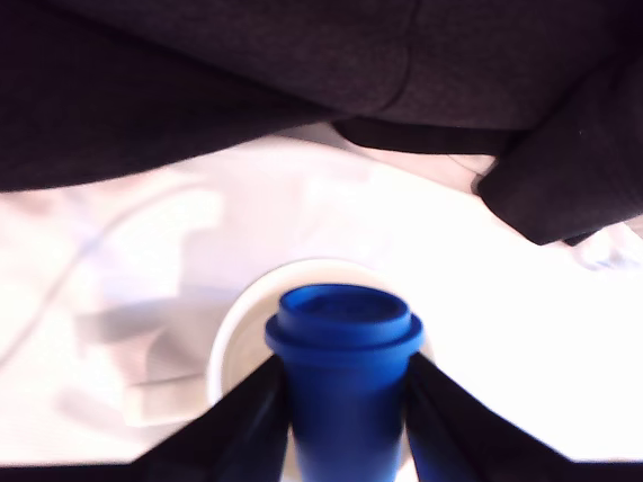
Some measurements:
- How far off is the spot at [258, 392] from whoever took this picture? A rough figure will do.
- roughly 103 millimetres
- Give me the range from the camera to the capsule seen at [344, 393]. A rough figure will do.
- roughly 105 millimetres
- How far does the capsule seen at [344, 393] sit from the spot at [529, 222]? A rough figure will do.
- roughly 210 millimetres
